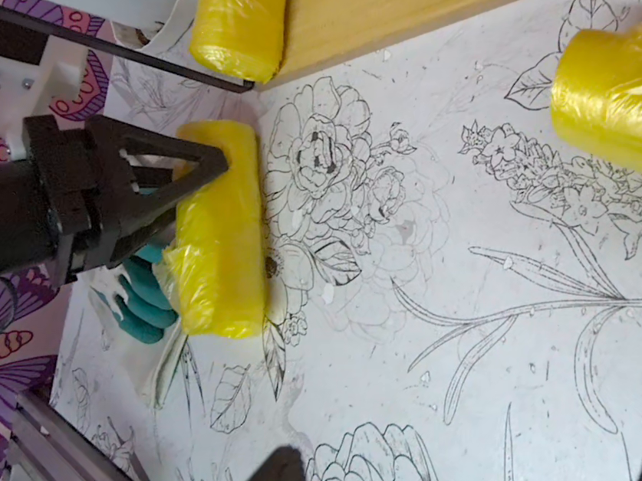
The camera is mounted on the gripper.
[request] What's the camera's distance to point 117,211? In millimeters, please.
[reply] About 323 mm.
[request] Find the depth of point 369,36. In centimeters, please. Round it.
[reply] Depth: 31 cm.
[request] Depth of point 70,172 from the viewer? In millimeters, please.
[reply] Approximately 321 mm.
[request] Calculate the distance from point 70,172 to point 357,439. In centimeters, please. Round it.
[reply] About 21 cm apart.
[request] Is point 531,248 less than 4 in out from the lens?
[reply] no
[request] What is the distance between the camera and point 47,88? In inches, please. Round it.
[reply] Roughly 14 in from the viewpoint.
